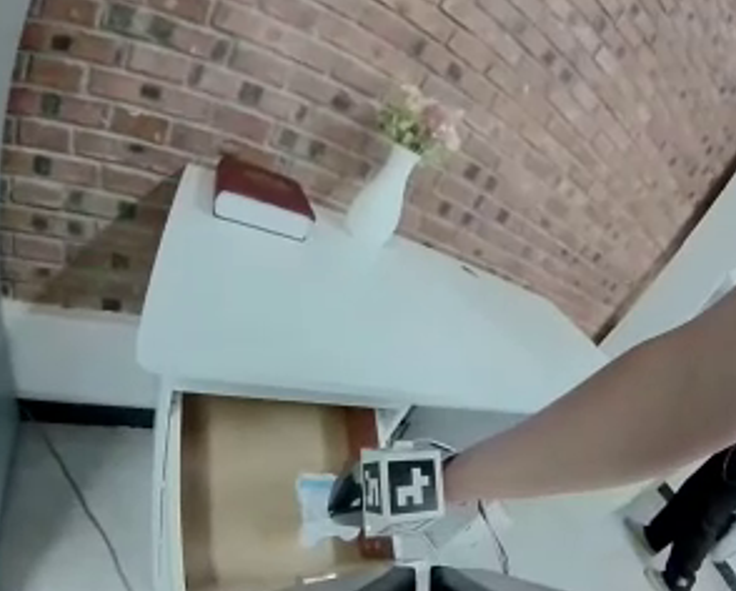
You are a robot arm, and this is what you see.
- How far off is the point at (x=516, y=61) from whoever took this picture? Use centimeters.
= 96.1
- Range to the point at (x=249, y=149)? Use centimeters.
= 88.8
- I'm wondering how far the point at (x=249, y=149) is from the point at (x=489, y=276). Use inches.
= 33.2
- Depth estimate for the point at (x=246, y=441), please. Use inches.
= 22.3
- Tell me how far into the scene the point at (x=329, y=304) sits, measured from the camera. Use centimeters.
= 56.9
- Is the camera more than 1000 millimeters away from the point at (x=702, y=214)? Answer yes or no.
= Yes.
